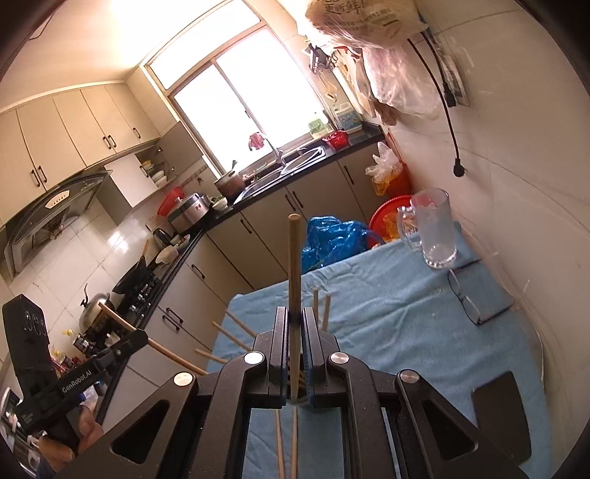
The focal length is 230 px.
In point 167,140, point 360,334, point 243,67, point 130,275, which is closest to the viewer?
point 360,334

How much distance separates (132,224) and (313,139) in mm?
1688

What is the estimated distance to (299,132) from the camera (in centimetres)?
171.0

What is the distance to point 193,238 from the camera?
153.7cm

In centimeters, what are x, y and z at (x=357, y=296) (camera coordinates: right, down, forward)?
(14.6, 9.2, 48.2)

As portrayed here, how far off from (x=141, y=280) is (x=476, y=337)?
1.564 m

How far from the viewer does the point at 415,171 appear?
0.898 meters

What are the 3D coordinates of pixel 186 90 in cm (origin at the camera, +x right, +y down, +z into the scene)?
(-96.0, -151.0, 150.8)

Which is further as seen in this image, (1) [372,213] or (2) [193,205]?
(2) [193,205]

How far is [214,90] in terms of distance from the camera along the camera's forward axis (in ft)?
4.991

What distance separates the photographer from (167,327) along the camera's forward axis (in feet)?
3.457

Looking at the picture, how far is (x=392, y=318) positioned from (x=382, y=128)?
113.4 centimetres

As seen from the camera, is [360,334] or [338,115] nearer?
[360,334]

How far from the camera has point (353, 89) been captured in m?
1.048

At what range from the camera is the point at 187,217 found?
5.066 feet

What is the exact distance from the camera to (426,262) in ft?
1.438

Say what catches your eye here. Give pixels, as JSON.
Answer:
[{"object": "glass mug", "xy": [431, 228]}]

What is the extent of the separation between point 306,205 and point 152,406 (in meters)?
1.459
